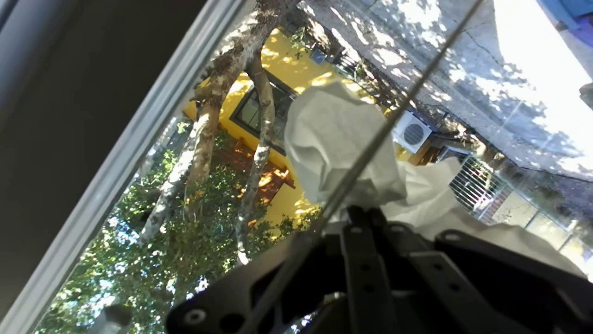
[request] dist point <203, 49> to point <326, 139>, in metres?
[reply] About 0.06 metres
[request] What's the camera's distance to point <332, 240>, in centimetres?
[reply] About 13 centimetres
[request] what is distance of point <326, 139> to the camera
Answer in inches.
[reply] About 6 inches
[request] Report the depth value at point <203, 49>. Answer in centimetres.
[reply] About 14 centimetres
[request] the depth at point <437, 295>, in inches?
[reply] About 3 inches
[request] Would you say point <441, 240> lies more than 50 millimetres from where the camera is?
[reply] Yes
